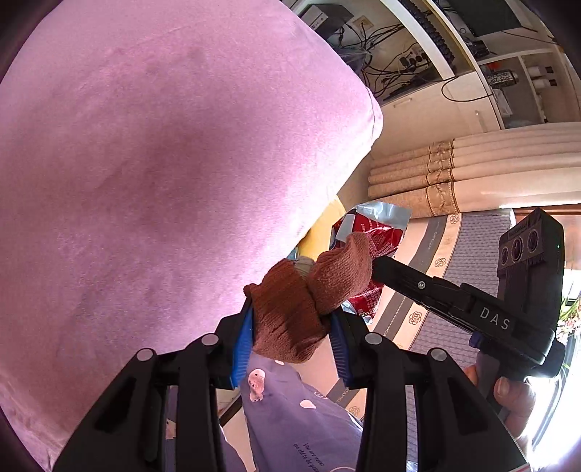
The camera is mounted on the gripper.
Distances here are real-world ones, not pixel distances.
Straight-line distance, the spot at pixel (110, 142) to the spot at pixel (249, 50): 20.2 centimetres.
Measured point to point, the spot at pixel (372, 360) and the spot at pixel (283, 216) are 19.8 centimetres apart.
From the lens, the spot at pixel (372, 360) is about 6.8 centimetres away.
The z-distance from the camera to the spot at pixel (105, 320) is 14.7 centimetres.
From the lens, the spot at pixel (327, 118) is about 26.5 centimetres away.
